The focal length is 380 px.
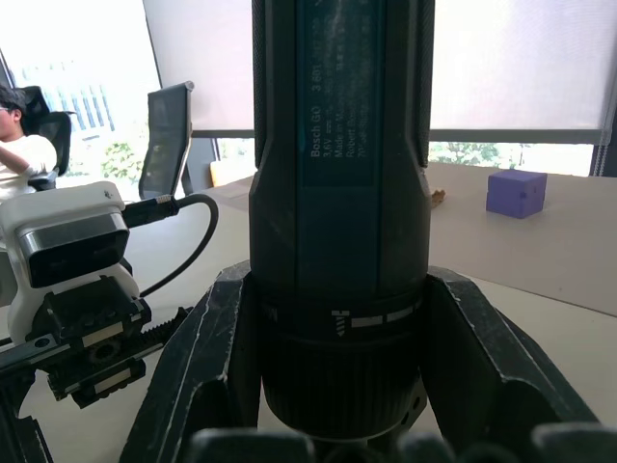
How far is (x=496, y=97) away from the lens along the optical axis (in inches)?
32.40

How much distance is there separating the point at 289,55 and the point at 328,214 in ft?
0.095

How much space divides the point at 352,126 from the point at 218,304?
0.133 ft

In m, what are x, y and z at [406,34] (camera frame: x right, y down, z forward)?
(0.016, -0.034, 0.066)

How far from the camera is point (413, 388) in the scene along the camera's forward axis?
8.4 cm

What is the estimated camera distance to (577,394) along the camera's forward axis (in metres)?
0.057

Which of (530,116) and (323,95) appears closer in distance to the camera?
(323,95)

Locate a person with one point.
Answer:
[22, 145]

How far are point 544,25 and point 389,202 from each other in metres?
0.899

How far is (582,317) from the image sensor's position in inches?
10.71

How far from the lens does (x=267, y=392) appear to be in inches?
3.39

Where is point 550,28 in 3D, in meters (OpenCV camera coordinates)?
(0.467, -0.392, 0.740)

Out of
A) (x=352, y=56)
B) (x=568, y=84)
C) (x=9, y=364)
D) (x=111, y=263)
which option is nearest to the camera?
(x=352, y=56)

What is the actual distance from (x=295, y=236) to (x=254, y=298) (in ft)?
0.064

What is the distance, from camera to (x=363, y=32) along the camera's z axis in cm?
6.5

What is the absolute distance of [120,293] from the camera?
0.194 meters

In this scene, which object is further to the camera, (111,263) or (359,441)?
(111,263)

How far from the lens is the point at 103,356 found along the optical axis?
0.187 m
